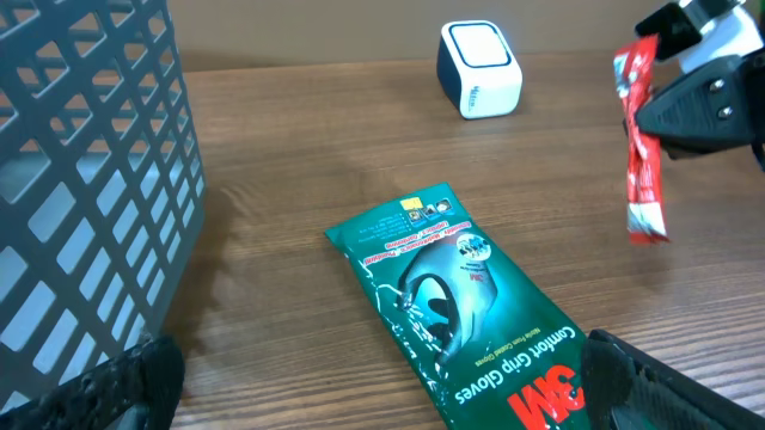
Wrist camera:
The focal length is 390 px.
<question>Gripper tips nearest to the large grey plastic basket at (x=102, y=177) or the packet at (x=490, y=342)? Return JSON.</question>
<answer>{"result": "large grey plastic basket"}</answer>
